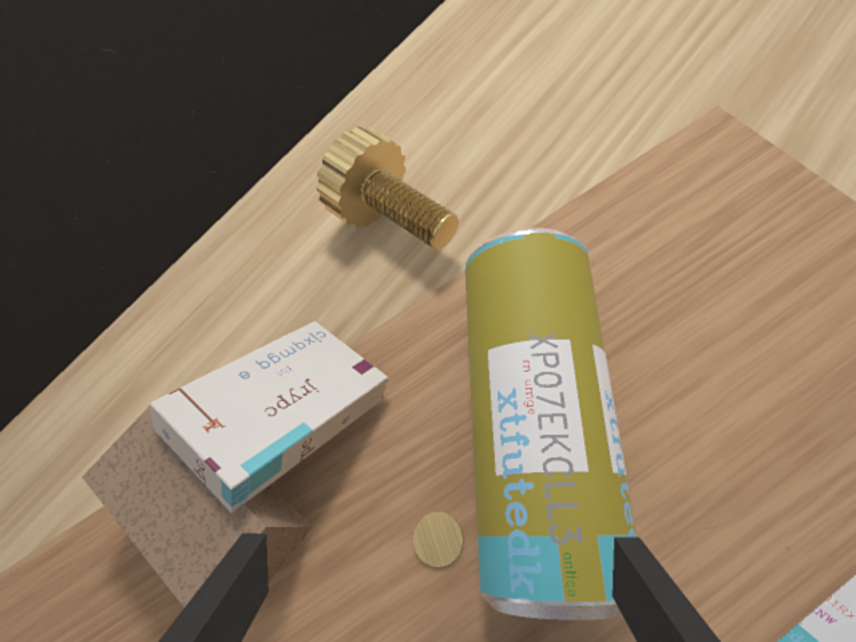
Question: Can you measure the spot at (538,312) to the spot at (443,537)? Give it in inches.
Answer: 4 inches

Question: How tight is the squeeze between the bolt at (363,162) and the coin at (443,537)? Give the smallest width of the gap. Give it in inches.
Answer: 5 inches

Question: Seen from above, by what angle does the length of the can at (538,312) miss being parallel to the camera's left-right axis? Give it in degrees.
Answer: 89 degrees

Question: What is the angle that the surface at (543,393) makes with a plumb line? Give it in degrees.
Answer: 88 degrees

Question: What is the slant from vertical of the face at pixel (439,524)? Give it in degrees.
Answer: 90 degrees

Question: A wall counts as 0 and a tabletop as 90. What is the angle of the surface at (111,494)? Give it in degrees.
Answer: 90 degrees

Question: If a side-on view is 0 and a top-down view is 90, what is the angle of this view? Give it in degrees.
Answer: 65 degrees

